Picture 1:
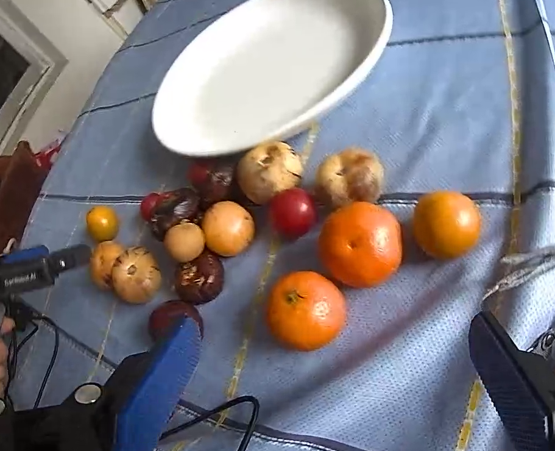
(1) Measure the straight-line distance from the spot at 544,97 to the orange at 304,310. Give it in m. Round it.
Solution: 0.21
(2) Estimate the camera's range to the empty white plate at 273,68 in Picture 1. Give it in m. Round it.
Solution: 0.35
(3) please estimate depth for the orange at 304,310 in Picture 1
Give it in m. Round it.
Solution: 0.19
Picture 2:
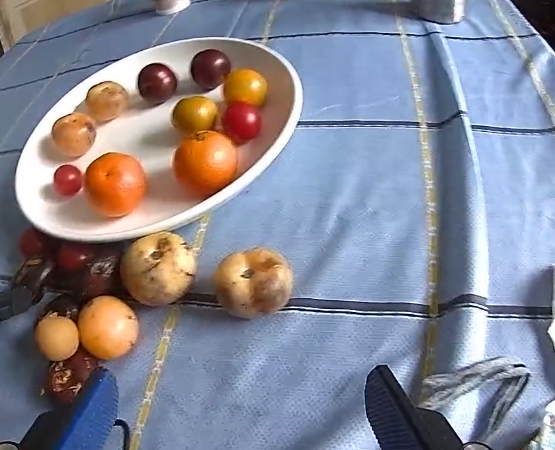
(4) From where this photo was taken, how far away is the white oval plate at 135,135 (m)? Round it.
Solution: 0.35
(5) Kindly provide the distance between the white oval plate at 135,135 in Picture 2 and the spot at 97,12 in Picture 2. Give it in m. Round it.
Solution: 0.47
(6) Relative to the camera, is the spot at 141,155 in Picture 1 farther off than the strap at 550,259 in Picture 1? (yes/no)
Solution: yes
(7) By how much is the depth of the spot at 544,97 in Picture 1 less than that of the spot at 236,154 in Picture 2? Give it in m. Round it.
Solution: 0.11
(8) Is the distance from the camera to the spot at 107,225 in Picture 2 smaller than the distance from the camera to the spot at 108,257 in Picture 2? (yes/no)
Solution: no
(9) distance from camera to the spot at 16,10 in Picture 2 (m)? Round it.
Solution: 1.20
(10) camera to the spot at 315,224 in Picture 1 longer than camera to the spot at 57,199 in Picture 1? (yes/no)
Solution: no
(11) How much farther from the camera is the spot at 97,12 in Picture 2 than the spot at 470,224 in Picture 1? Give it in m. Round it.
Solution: 0.46
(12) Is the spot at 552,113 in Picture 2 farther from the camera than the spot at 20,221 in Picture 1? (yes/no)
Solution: no
